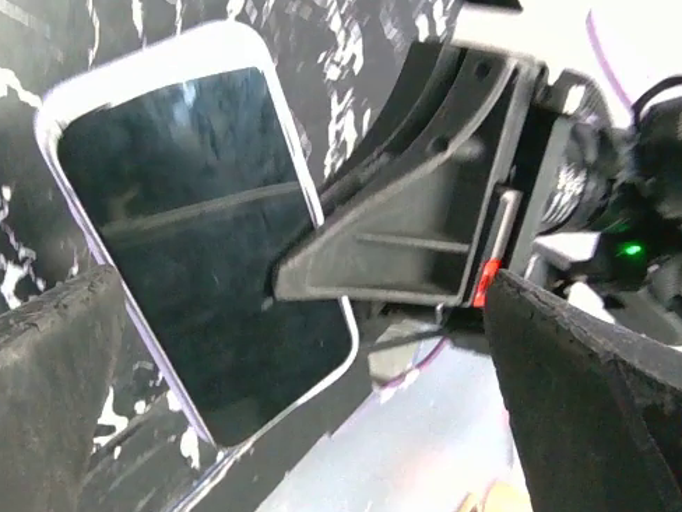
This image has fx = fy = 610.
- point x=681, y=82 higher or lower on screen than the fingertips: higher
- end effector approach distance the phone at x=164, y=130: 5.2 centimetres
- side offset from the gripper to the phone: left by 4.2 centimetres
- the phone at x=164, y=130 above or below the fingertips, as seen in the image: above
